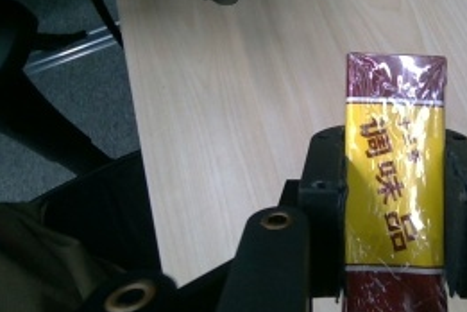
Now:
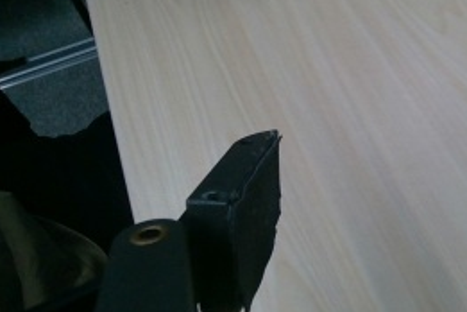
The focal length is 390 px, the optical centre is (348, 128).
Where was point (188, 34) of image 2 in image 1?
[215, 128]
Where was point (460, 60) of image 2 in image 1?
hidden
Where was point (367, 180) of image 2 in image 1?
hidden
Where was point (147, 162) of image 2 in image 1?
[180, 256]
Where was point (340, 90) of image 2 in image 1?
hidden
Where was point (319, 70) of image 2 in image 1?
hidden
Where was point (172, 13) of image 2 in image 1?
[202, 102]
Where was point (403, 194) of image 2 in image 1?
out of view
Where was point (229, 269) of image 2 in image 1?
on the gripper
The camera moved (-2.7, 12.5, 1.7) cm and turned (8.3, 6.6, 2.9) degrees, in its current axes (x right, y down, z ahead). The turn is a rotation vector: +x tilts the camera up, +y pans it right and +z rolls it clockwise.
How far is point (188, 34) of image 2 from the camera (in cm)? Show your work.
In image 1: (215, 128)
Lens distortion: small
Corrected for the turn = (215, 128) rotated by (-8.3, -6.6, -2.9) degrees = (162, 195)
Shift in y = 195 - 34 = 161 px
Pixels from centre = 195 - 128 = 67 px
Depth = (focal length × move down - pixels from centre × move ahead) / shift = (390 × 12.5 - 67 × 1.7) / 161 = (4875 - 113.9) / 161 = 4761.1 / 161 = 29.6 cm
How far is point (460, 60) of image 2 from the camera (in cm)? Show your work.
In image 1: hidden, so can't triangulate
Estimated depth ≈ 27.3 cm
